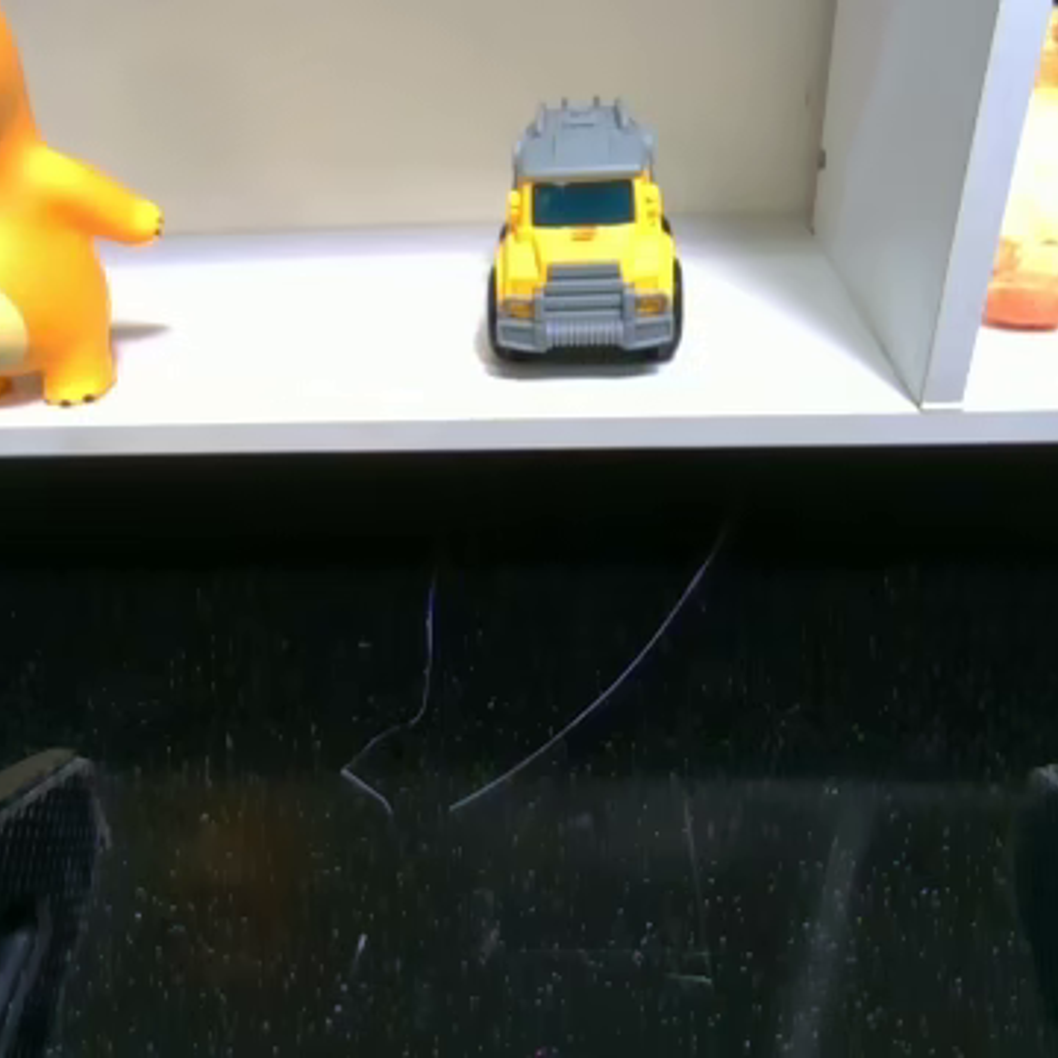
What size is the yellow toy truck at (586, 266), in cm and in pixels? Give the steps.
Real size ≈ 8.5 cm
Opposite edges: (586, 107), (586, 357)
Size in pixels = 357 - 107 = 250 px
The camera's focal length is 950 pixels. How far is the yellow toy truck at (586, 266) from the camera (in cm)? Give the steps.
Depth = focal length * real size / size in pixels = 950 * 8.5 / 250 = 32.3 cm
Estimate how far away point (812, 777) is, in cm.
29.4
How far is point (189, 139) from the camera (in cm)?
46.4
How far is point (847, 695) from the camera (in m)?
0.32
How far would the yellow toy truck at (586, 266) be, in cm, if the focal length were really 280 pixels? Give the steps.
Depth = focal length * real size / size in pixels = 280 * 8.5 / 250 = 9.5 cm
